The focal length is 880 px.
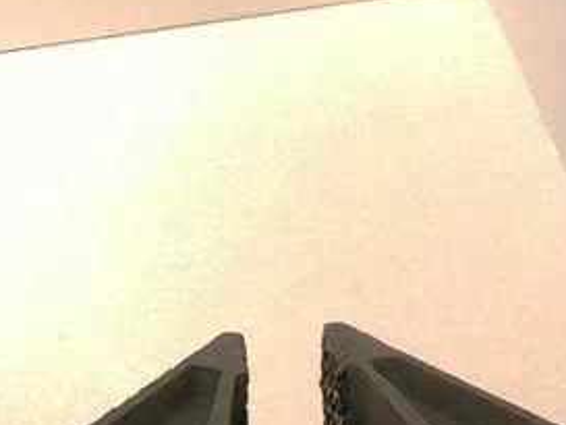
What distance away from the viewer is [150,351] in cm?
42.8

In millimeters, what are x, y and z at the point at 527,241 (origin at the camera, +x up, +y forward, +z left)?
(-15, 466, -126)

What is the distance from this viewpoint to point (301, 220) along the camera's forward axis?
47.4 centimetres

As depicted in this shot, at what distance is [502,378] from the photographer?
421mm

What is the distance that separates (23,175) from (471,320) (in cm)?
25.7

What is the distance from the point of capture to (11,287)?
1.477 feet

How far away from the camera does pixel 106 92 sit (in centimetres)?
53.1

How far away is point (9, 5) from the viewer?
529 millimetres

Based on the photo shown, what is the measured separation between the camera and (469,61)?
54.3cm

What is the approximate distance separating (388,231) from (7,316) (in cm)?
20.2

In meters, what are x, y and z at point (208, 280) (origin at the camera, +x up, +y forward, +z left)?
(-0.035, 0.452, 0.039)

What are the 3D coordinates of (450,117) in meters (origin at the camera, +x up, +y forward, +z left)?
(0.055, 0.517, -0.096)

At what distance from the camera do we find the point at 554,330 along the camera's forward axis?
17.13 inches

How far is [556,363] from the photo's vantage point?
0.424 meters
